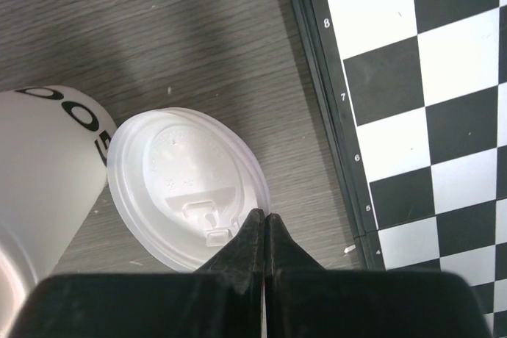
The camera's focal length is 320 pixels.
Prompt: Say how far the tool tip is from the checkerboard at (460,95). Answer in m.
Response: approx 0.115 m

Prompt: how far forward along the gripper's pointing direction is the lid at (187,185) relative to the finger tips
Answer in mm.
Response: Approximately 24 mm.

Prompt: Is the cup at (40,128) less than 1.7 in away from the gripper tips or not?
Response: No

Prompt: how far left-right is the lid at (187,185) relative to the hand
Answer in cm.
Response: I'd say 4.1 cm to the left.

